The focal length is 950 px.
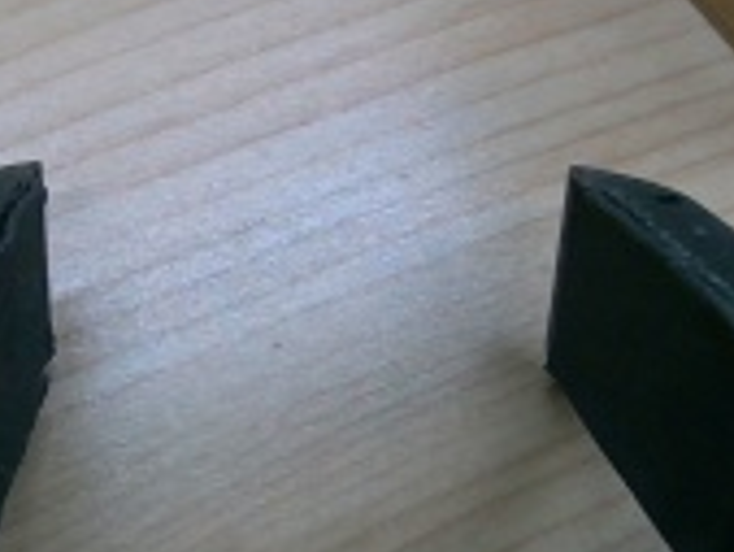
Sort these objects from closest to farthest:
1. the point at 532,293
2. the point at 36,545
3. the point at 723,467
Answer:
the point at 723,467
the point at 36,545
the point at 532,293

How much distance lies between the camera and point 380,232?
11.9 centimetres

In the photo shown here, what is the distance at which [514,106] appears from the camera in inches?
5.16

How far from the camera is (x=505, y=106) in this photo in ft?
0.429

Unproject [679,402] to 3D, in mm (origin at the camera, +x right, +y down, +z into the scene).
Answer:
(24, 10, 81)

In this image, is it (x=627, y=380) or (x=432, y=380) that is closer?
(x=627, y=380)

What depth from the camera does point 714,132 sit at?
13.5 centimetres

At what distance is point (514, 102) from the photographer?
131 millimetres

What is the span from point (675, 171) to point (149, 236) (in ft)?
0.227

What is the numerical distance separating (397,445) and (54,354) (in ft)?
0.130

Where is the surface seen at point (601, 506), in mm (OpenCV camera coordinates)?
(25, 25, 110)

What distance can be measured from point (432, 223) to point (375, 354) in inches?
0.75

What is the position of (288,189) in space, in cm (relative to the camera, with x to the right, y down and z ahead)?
(-1.0, -1.1, 11.9)

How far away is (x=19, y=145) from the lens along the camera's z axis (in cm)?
11.5

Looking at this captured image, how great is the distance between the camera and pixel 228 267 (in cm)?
11.3

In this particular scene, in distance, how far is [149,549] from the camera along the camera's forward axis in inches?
3.88

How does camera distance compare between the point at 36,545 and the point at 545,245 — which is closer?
the point at 36,545

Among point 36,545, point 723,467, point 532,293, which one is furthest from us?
point 532,293

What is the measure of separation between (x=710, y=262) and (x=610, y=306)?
1.2cm

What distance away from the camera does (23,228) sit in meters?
0.081

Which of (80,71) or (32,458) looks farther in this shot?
(80,71)

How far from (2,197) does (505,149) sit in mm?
70

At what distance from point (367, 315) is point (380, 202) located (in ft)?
0.051
